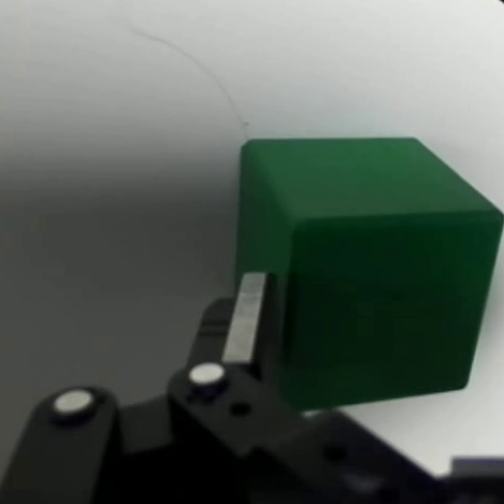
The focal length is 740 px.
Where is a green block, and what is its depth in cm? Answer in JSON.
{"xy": [393, 304], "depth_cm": 16.7}
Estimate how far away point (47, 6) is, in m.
0.164
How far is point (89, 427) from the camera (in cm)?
10.2
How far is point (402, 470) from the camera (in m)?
0.088
